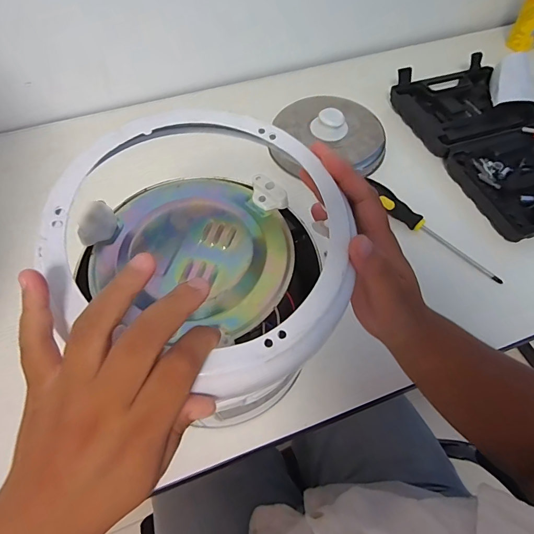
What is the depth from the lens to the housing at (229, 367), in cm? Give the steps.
Opposite edges: (38, 254), (348, 256)
True span across the line of sight ≈ 19.8 cm
Span in pixels = sqrt((348 - 38)^2 + (256 - 254)^2) = 310 px
Focal length ≈ 370 px
Depth = focal length * true span / span in pixels = 370 * 19.8 / 310 = 23.6 cm
